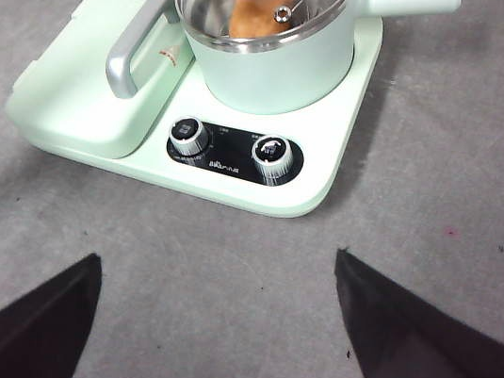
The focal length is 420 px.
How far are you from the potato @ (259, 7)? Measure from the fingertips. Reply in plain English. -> The gap from the gripper tips to the potato @ (259, 7) is around 292 mm.
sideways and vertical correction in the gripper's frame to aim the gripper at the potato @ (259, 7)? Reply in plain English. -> The alignment correction needed for the potato @ (259, 7) in the gripper frame is 35 mm to the right and 66 mm up.
